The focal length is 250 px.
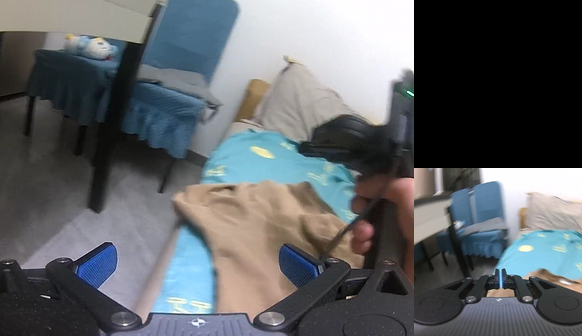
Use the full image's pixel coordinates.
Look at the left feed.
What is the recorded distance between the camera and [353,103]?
1110 mm

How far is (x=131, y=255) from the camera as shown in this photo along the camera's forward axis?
72.0 centimetres

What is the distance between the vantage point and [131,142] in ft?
4.331

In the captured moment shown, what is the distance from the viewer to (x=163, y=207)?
0.987 metres

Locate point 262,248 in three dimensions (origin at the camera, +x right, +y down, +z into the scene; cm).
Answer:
(7.1, 10.1, 30.5)

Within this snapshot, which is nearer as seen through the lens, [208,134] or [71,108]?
[71,108]

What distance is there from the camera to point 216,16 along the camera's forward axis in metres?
1.088

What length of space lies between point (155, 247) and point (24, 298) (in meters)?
0.776

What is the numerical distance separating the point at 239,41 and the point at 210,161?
0.821 m

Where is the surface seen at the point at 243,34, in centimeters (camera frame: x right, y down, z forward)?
(18.4, -66.7, 112.4)

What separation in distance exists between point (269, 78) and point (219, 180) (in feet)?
2.841

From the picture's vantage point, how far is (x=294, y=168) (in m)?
0.707

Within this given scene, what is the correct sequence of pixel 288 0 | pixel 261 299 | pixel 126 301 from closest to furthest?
pixel 261 299
pixel 126 301
pixel 288 0

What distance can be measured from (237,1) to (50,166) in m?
1.166

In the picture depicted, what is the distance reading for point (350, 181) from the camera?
87.6cm

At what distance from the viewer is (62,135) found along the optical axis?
1.116m

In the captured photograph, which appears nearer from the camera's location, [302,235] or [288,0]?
[302,235]
